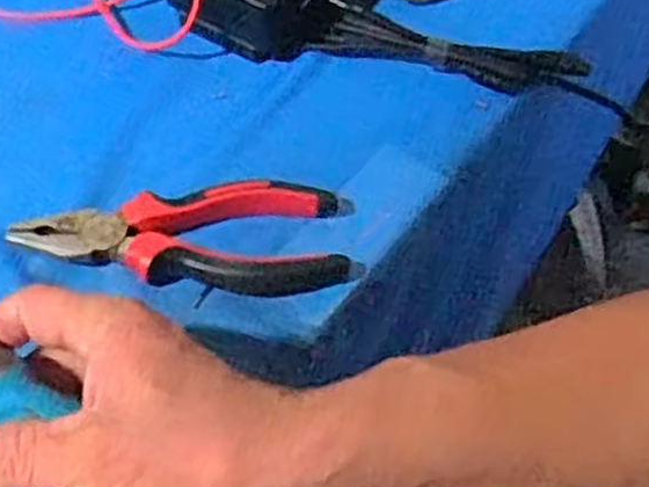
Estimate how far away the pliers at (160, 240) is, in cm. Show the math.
Edges: (35, 252), (341, 254)
Real span parallel to the image plane ≈ 15.0 cm
Span in the image = √((341 - 35)² + (254 - 252)²) = 306 px
Focal length ≈ 900 px
Depth = focal length × real span / span in the image = 900 × 15.0 / 306 = 44.1 cm
